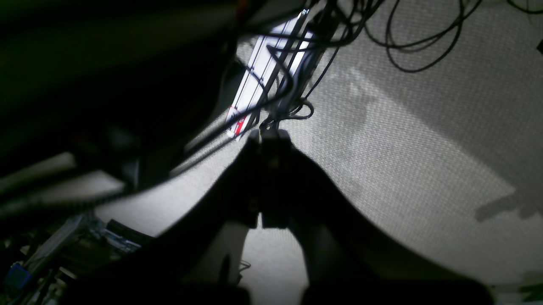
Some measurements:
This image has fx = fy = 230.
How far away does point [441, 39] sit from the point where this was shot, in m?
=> 0.453 m.
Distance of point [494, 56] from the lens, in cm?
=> 44.3 cm.
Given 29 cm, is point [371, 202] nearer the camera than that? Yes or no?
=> No.
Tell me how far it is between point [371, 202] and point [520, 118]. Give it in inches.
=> 15.6 in.
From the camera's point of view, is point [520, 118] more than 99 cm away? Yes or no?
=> No.
